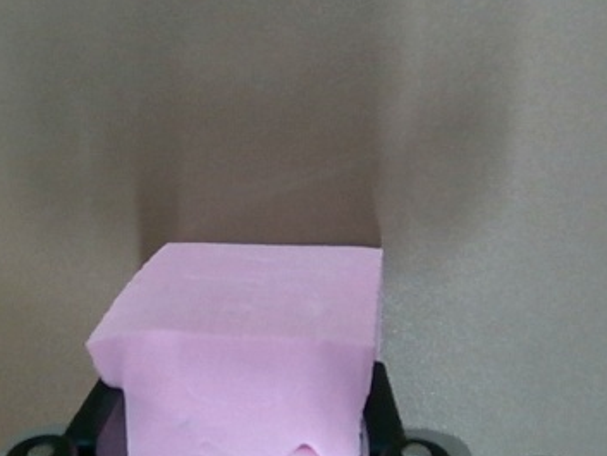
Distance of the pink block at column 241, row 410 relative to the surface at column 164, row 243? 6.8 centimeters
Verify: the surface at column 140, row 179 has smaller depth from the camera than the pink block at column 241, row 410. no
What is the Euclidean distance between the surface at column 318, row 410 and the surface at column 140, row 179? 8.6 centimeters
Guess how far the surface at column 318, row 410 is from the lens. 13.6 centimeters
